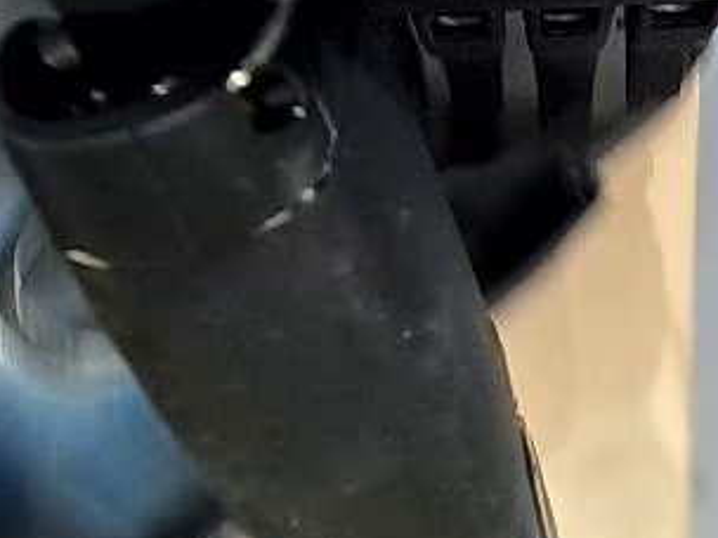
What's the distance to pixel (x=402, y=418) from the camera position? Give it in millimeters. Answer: 67 millimeters.
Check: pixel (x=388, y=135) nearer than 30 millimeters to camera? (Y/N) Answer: N.
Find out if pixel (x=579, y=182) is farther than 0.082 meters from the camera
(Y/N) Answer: Y.
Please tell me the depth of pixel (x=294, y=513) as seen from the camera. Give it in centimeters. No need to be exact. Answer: 7 centimeters.
